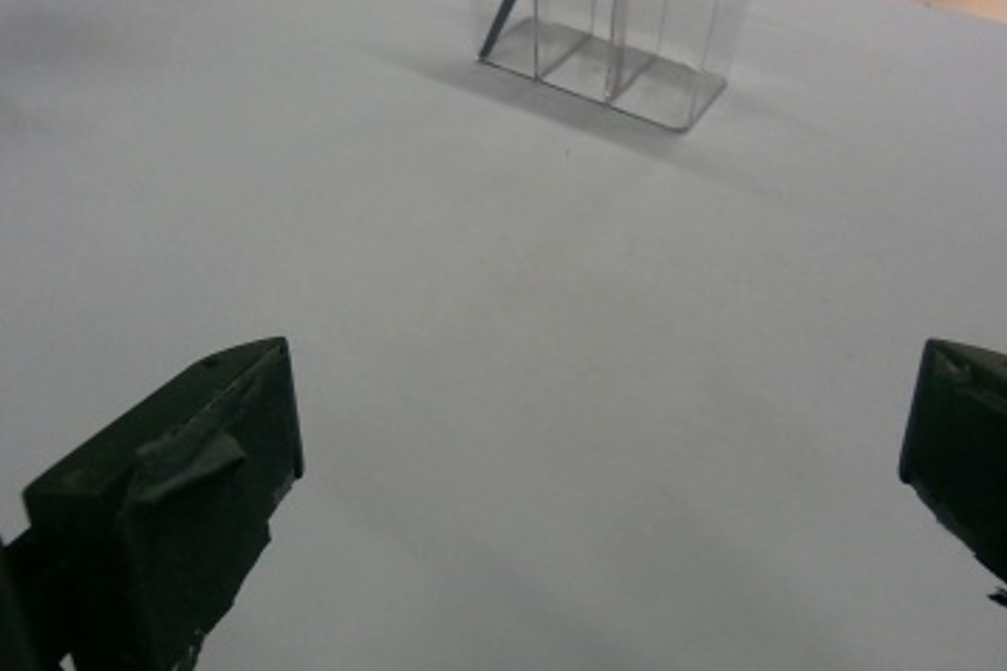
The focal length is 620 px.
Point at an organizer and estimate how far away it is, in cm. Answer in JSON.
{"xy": [635, 49], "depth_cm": 27.8}
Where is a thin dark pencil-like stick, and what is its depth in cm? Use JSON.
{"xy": [493, 41], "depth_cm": 32.0}
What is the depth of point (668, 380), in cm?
21.5
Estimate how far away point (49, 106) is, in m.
0.312
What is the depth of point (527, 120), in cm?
30.3
